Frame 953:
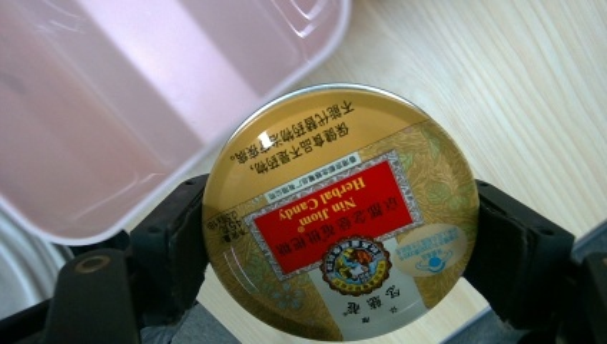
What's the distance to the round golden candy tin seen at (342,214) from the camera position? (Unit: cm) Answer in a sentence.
Its depth is about 6.9cm.
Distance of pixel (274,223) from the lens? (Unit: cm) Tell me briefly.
Roughly 7.0cm from the viewpoint.
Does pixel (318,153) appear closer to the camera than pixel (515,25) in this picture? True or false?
true
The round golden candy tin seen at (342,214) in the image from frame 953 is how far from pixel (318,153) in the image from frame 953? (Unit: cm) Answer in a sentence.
I get 1.5cm.
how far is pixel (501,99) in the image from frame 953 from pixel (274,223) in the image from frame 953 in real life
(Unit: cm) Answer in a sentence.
The distance is about 26.6cm.
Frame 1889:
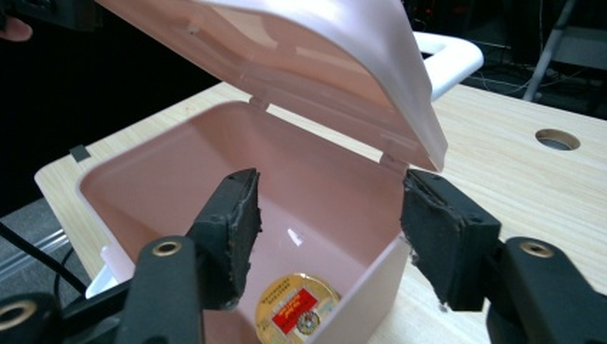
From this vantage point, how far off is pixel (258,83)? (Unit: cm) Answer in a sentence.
The camera is 27.9cm from pixel (258,83).
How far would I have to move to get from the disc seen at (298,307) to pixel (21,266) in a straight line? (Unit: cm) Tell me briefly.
Somewhere around 125.8cm.
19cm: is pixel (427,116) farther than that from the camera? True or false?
false
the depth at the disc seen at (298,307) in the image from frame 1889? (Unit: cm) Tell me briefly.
25.1cm, roughly.
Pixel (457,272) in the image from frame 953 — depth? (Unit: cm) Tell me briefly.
Approximately 7.3cm.
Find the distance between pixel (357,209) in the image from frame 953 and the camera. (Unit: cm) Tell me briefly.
Close to 6.8cm.
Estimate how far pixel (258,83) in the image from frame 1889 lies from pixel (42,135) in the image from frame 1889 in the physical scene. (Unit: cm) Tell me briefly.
108.2cm or so.
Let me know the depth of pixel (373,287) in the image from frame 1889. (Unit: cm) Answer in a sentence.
Pixel (373,287) in the image from frame 1889 sits about 17.2cm away.
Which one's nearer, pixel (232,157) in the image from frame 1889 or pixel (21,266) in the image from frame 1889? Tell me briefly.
Closer: pixel (232,157) in the image from frame 1889
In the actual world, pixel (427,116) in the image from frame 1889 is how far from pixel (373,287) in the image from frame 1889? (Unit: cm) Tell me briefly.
10.0cm or so.
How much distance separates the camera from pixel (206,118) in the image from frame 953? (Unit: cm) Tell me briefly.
Somewhere near 24.2cm.
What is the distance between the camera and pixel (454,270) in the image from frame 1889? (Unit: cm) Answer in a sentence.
I'd say 6.9cm.
